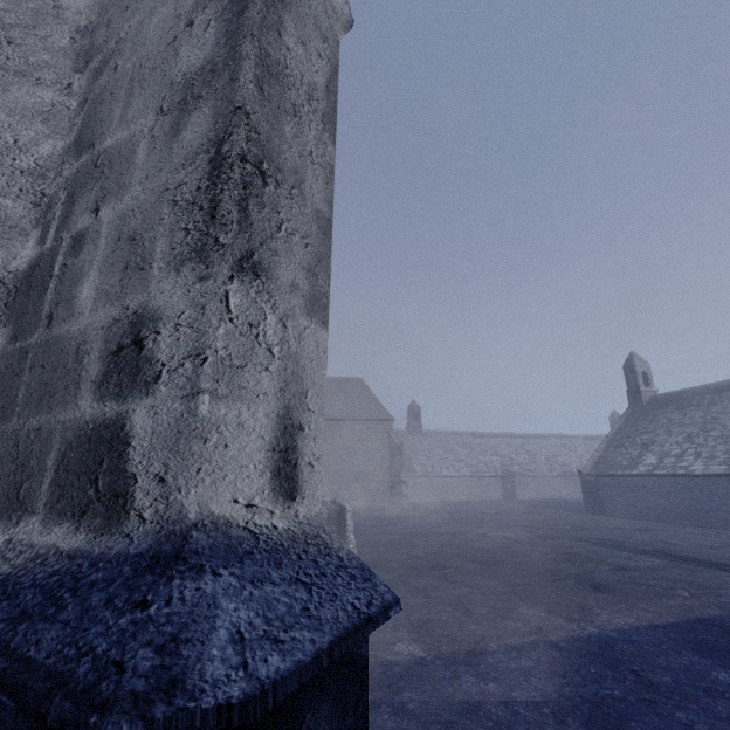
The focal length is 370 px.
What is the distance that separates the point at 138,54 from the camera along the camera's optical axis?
170 centimetres

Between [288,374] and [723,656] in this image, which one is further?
[723,656]

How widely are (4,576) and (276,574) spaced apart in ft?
2.36

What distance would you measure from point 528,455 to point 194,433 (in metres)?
57.3

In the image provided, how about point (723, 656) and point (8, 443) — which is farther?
point (723, 656)

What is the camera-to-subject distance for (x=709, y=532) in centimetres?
1875

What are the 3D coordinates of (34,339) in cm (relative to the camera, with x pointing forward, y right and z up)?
(145, -127, 9)

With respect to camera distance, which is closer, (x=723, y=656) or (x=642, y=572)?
(x=723, y=656)

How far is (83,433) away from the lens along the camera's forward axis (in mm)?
1108

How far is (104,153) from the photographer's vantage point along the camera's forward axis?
1582 millimetres

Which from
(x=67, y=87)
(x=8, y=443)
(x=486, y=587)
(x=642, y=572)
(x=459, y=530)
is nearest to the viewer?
(x=8, y=443)

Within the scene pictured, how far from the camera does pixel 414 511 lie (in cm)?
3081

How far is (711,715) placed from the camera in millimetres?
4514

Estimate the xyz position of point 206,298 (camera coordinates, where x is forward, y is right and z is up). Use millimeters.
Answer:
(976, -411, 170)

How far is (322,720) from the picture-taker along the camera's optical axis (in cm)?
87

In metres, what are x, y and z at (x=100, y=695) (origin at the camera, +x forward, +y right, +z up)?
(0.56, -0.40, -0.49)

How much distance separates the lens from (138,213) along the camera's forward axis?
1282mm

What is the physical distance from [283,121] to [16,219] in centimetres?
145

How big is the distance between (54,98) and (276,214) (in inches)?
72.0

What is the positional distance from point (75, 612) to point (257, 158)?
122 cm

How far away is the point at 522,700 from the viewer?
191 inches

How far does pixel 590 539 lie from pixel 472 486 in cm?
2954

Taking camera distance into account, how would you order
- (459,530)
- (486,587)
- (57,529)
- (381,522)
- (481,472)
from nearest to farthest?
(57,529) → (486,587) → (459,530) → (381,522) → (481,472)
